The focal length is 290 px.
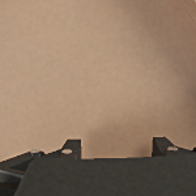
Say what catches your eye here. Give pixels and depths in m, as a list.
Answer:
- tray (73, 59): 0.153 m

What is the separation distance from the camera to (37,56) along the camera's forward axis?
15.3cm

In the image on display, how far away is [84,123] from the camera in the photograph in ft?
0.526

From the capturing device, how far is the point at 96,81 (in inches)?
6.13

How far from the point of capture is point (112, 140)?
0.533 feet

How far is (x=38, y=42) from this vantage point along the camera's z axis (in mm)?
151

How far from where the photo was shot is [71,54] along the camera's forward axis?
0.501ft
